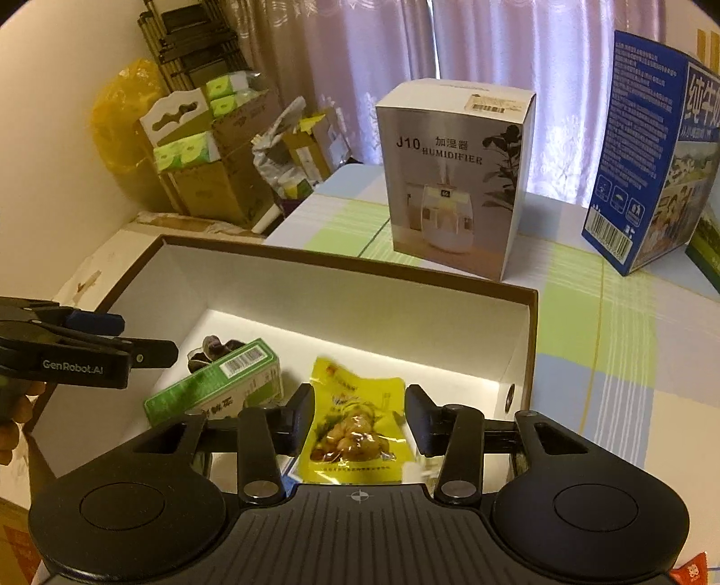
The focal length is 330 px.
Find the difference in distance from the camera, the spot at (201, 105) versus the spot at (299, 371).
(A) 75.8 centimetres
(B) 44.2 centimetres
(C) 25.7 centimetres
(D) 15.0 centimetres

A

The spot at (491, 78) is how far from the camera?
(A) 182.0 centimetres
(B) 93.5 centimetres

B

Need depth of the spot at (619, 173) from the camera.
(A) 26.1 centimetres
(B) 14.8 centimetres
(C) 45.9 centimetres

A

